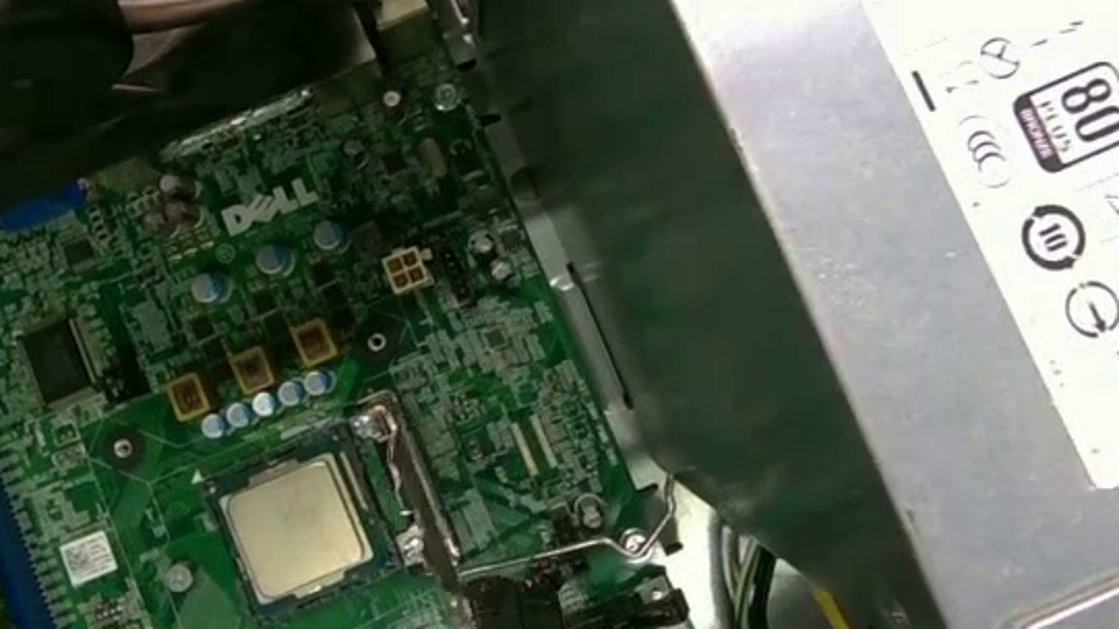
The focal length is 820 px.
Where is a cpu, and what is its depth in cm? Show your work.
Pixel: (298, 526)
Endpoints: (273, 473), (319, 588)
Size in pixels = √((319 − 273)² + (588 − 473)²) = 124 px
Physical size ≈ 3.3 cm
Distance from the camera = focal length × physical size / size in pixels = 820 × 3.3 / 124 = 21.8 cm
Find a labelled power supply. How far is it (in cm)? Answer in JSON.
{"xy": [838, 137], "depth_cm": 8.5}
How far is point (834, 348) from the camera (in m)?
0.08
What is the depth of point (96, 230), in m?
0.23
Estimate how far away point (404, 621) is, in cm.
21.9
